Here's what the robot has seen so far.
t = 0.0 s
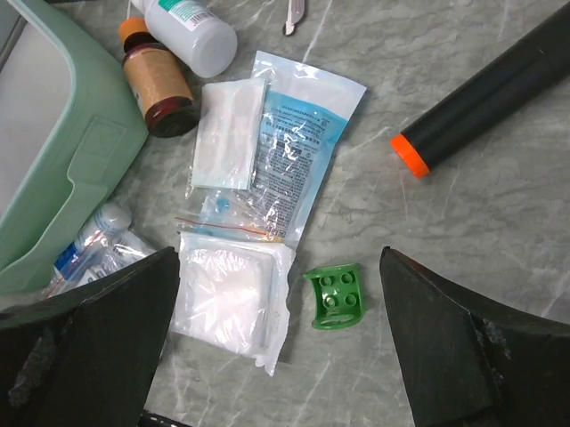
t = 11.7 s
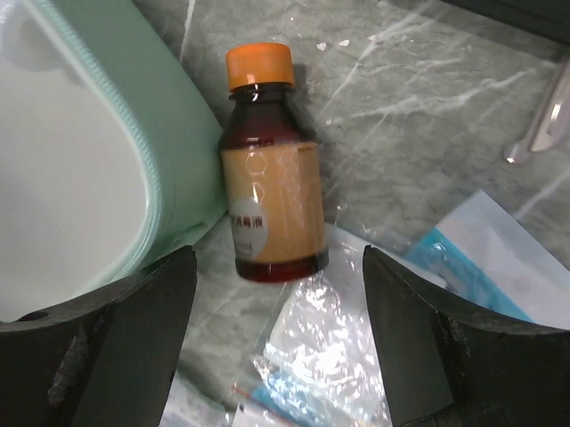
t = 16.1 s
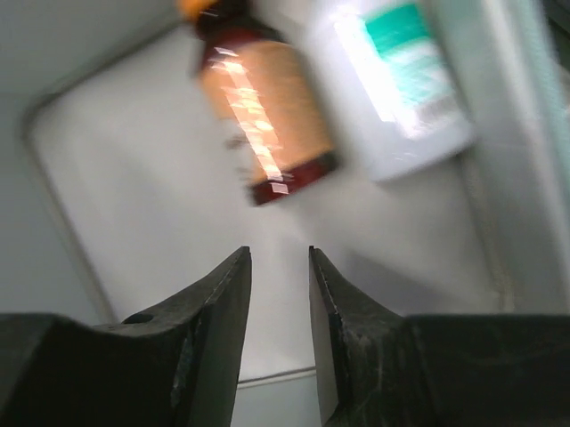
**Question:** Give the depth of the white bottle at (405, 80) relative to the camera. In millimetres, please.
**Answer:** 118 mm.

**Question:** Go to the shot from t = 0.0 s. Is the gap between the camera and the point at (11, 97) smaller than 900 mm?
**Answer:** yep

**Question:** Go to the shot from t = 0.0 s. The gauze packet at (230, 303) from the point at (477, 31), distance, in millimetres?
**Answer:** Best guess: 269 mm.

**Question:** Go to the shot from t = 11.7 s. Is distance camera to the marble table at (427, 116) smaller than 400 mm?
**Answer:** yep

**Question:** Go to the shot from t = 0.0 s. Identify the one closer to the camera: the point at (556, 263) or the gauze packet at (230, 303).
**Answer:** The point at (556, 263) is nearer.

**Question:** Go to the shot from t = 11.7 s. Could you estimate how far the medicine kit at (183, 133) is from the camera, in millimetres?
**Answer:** About 131 mm.

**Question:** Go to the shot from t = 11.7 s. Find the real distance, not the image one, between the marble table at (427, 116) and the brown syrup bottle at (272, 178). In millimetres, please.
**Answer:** My estimate is 82 mm.

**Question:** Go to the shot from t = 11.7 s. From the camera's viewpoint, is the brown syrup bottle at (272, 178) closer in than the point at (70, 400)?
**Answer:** nope

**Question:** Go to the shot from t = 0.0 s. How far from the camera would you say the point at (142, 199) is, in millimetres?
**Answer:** Around 328 mm.

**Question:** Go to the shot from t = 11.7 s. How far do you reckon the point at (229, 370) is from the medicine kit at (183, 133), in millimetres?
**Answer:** Roughly 154 mm.

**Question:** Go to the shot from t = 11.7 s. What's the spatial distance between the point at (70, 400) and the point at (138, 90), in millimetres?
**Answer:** Best guess: 93 mm.

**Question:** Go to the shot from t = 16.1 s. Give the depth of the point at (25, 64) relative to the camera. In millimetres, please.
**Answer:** Estimated at 169 mm.

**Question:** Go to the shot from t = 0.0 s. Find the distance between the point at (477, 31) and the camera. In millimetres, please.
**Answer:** It's 235 mm away.

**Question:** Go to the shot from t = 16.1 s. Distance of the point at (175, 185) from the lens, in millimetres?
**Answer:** Roughly 200 mm.

